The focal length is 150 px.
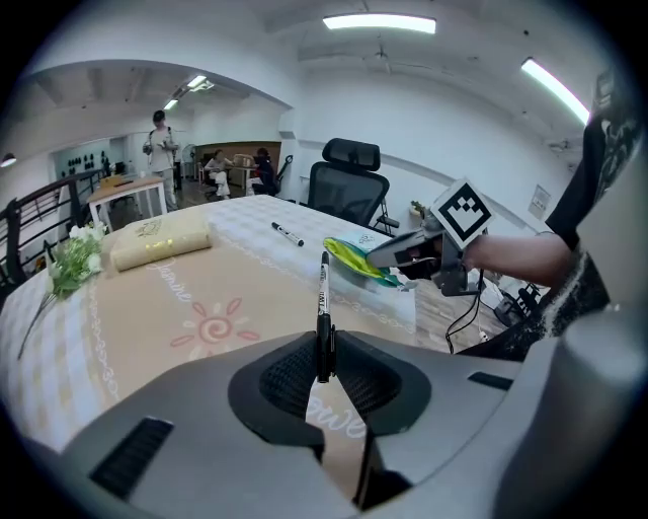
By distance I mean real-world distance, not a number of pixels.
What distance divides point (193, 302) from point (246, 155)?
456.6cm

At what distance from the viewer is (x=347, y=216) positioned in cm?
100.1

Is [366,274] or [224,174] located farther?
[224,174]

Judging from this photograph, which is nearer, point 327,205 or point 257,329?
point 257,329

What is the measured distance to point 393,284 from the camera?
0.25 meters

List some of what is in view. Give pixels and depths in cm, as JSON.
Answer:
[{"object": "pen", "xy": [322, 310], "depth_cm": 13.3}]

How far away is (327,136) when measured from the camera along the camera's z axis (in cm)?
263.6

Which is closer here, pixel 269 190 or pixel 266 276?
pixel 266 276

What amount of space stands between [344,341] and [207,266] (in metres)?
0.29

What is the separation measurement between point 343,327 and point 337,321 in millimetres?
13

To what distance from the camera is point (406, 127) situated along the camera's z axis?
2.03 m

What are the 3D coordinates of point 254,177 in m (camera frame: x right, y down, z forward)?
(-1.563, -1.818, 3.085)

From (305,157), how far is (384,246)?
358.6 centimetres

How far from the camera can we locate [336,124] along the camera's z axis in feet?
8.10

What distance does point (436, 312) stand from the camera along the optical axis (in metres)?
1.43

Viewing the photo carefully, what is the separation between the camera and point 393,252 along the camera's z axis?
217mm

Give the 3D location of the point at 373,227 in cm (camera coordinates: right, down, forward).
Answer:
(102.2, -62.3, 304.0)

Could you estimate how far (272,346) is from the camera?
3.15 inches
